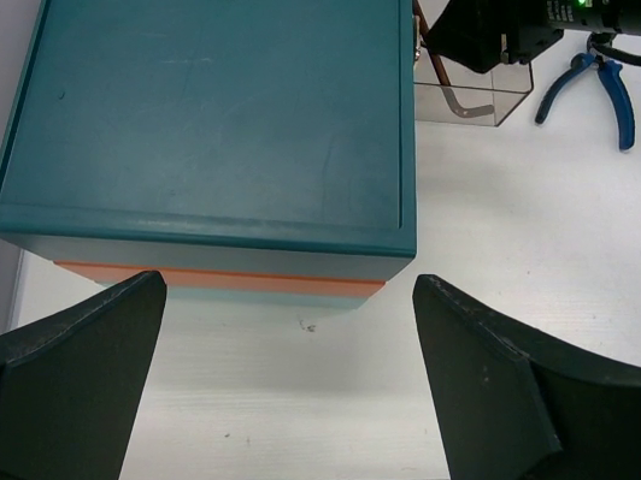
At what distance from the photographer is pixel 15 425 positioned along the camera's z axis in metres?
0.072

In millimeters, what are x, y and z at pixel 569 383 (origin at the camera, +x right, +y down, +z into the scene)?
(35, 20, 68)

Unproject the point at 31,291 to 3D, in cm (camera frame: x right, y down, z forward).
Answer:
(-28.8, 5.2, 45.8)

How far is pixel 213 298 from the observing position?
461mm

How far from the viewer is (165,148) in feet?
0.821

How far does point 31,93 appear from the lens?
9.95 inches

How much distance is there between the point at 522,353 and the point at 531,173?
1.590ft

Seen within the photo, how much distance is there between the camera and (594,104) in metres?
0.548

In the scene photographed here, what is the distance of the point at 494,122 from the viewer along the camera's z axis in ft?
1.635

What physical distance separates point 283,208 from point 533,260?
345mm

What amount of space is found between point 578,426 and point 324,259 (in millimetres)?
198

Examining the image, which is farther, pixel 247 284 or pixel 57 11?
pixel 247 284

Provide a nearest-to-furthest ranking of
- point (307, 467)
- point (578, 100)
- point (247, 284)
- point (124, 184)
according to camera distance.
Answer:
point (124, 184) → point (247, 284) → point (307, 467) → point (578, 100)

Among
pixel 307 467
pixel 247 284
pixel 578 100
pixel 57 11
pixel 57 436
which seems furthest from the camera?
pixel 578 100

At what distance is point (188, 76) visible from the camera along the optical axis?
263 mm

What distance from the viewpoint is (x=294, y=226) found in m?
0.244

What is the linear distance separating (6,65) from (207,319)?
1.115 feet

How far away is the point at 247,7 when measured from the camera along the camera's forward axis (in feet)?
0.914

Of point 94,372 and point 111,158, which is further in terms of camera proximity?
point 111,158

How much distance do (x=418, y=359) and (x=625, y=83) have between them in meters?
0.414

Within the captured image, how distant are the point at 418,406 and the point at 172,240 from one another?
1.012 feet

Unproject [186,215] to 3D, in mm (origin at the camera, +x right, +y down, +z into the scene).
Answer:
(-69, -13, 241)
